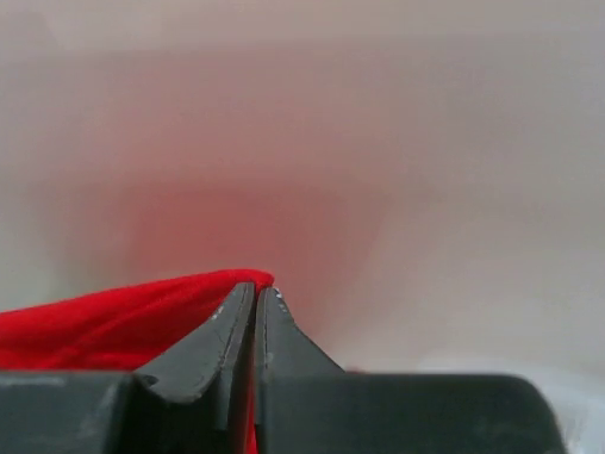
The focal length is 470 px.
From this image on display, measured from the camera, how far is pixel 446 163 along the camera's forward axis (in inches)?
20.24

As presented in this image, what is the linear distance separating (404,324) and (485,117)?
301 mm

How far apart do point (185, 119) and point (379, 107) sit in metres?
0.224

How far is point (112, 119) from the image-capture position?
0.566 m

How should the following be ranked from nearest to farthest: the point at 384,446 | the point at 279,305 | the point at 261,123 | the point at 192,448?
1. the point at 384,446
2. the point at 192,448
3. the point at 279,305
4. the point at 261,123

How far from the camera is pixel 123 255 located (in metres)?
0.692

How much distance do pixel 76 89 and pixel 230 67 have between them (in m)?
0.201

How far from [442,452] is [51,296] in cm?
88.6

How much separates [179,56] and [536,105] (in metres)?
0.370

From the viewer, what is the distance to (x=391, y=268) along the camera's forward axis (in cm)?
60.4

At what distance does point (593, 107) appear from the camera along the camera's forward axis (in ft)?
1.506

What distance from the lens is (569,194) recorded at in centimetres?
50.6

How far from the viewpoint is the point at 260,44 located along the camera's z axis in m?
0.487

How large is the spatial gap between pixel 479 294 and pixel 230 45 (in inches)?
16.55

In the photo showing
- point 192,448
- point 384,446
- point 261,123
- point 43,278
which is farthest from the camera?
point 43,278

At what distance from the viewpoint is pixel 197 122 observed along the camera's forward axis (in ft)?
1.793

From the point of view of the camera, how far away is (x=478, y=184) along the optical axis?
519mm

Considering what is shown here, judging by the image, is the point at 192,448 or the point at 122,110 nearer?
the point at 192,448

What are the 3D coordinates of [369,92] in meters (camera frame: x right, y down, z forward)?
(0.069, -0.138, 0.491)

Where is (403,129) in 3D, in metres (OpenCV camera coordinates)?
(0.106, -0.103, 0.504)

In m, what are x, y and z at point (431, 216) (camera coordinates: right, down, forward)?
(0.149, -0.012, 0.551)

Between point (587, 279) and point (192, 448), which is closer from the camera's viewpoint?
point (192, 448)
